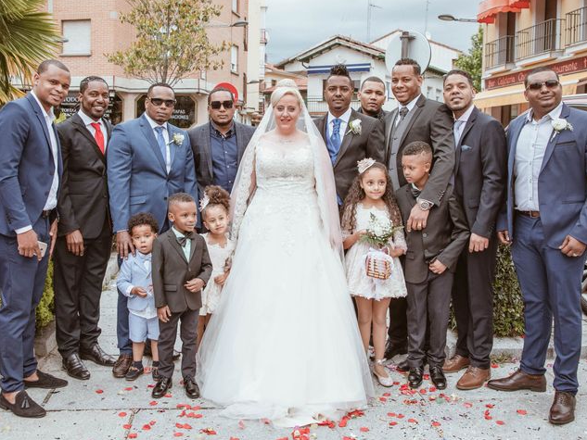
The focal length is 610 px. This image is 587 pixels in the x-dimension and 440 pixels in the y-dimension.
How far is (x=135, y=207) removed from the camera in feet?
17.7

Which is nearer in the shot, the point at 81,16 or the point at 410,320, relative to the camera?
the point at 410,320

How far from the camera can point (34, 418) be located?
14.5 feet

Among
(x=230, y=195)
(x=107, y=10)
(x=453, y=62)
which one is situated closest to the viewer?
(x=230, y=195)

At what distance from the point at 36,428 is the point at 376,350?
2.71 metres

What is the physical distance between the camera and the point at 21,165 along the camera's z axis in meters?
4.62

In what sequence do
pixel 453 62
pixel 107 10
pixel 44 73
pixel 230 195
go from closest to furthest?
pixel 44 73
pixel 230 195
pixel 107 10
pixel 453 62

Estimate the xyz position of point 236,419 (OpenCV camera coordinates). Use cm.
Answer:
(-41, 145, 445)

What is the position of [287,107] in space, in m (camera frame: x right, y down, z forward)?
(-0.06, -0.97, 5.28)

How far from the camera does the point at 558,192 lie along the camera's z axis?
4605 mm

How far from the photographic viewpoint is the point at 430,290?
524 centimetres

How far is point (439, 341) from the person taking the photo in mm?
5228

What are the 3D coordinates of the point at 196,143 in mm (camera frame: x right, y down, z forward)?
(-925, -731, 5826)

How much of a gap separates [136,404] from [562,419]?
317 cm

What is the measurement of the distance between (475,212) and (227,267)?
7.07ft

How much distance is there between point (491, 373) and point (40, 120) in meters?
4.36

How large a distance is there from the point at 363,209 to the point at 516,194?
4.09 feet

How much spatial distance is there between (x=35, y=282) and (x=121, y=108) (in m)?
25.1

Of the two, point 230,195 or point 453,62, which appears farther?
point 453,62

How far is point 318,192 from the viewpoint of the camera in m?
5.25

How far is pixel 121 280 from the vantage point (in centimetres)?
517

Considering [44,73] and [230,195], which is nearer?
[44,73]

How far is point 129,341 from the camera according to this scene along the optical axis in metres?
5.45
